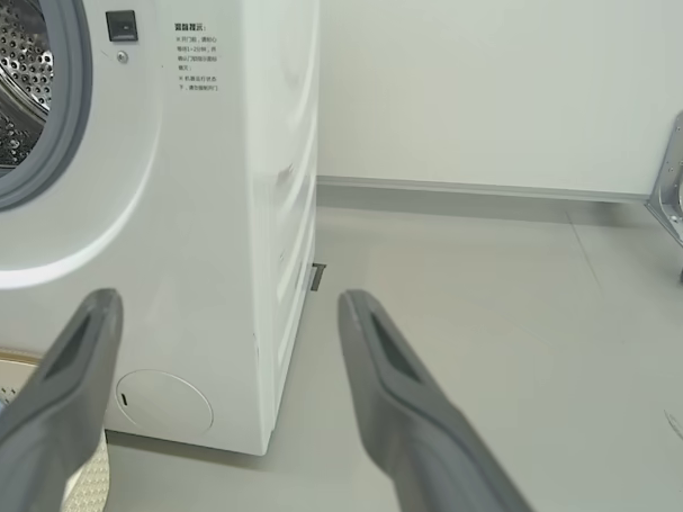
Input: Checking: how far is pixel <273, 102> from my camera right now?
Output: Maybe 0.486 metres.
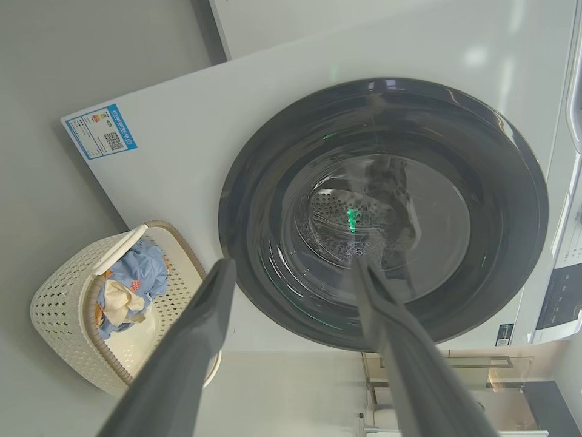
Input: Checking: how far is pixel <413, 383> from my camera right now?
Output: Maybe 0.066 metres.
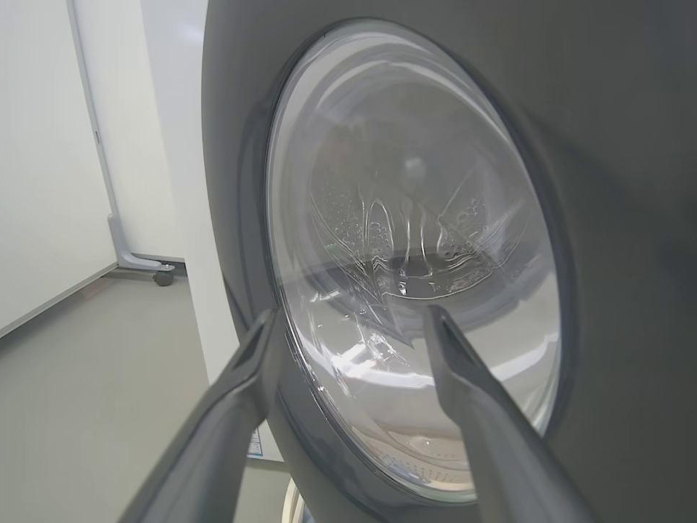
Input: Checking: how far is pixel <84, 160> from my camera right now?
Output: Maybe 1.073 metres.
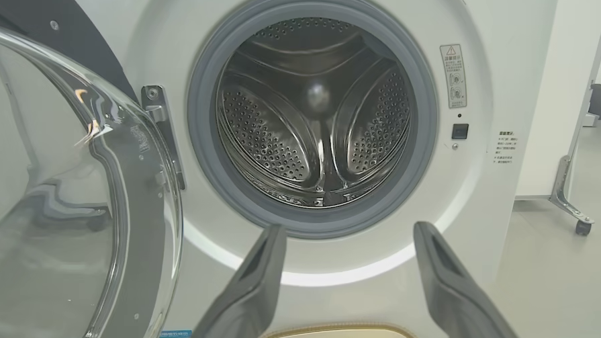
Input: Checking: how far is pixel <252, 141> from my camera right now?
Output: Maybe 0.488 metres.
